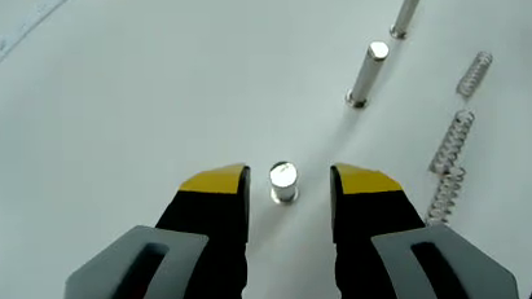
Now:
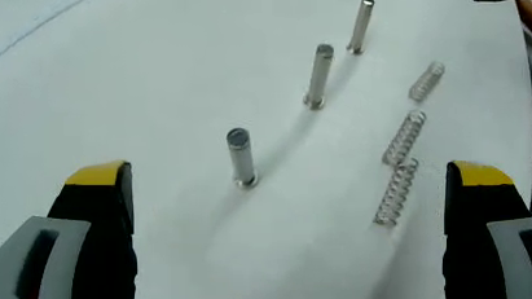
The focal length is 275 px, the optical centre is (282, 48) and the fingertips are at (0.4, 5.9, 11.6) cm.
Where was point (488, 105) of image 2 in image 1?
out of view
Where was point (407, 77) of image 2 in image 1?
[453, 68]
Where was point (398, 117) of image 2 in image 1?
[445, 116]
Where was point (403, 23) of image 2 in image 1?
[445, 3]
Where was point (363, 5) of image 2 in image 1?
out of view
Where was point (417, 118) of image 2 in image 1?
[466, 119]
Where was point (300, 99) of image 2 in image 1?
[342, 96]
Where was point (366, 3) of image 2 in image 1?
out of view
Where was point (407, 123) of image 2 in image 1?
[455, 125]
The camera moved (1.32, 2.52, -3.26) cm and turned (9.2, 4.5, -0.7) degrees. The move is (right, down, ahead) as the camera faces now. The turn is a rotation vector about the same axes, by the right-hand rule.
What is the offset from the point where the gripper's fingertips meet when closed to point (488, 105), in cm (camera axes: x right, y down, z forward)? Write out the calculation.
Same point in image 1: out of view, so can't triangulate
Depth ≈ 22.1 cm
Right of the camera ≈ 21.3 cm
Down from the camera ≈ 5.9 cm
From the fingertips = (right, down, depth) − fingertips = (21.3, 5.9, 22.1) − (0.4, 5.9, 11.6) = (20.9, 0.0, 10.5) cm
Between the fingers? no
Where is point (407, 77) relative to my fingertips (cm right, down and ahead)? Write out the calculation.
Same point in image 1: (453, 68)
Lens distortion: noticeable, but triangulation still works here
Corrected for the turn = (453, 68) rotated by (-9.2, -4.5, 0.7) degrees = (428, 113)
Disparity in y = 113 − 77 = 36 px
Pixels from centre = 113 − 48 = 65 px
Depth = (focal length × move down − pixels from centre × move ahead) ÷ disparity = (275 × 2.52 − 65 × (-3.26)) ÷ 36 = (693 − (-211.9)) ÷ 36 = 904.9 ÷ 36 = 25.1 cm
Right of the camera ≈ 12.3 cm
Down from the camera ≈ 2.8 cm
From the fingertips = (right, down, depth) − fingertips = (12.3, 2.8, 25.1) − (0.4, 5.9, 11.6) = (11.9, -3.1, 13.5) cm
Between the fingers? no
